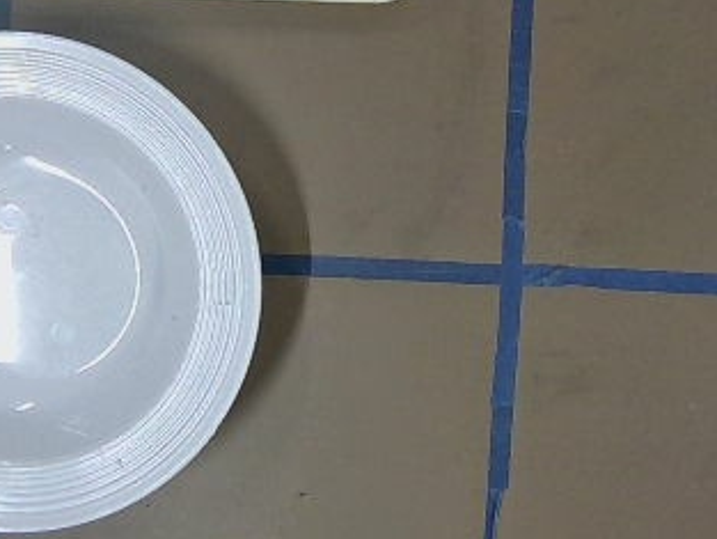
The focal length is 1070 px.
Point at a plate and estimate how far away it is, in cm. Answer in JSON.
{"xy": [12, 258], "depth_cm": 49.8}
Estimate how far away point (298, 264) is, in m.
0.502
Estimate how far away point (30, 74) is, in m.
0.470
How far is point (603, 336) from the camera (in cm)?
50.2
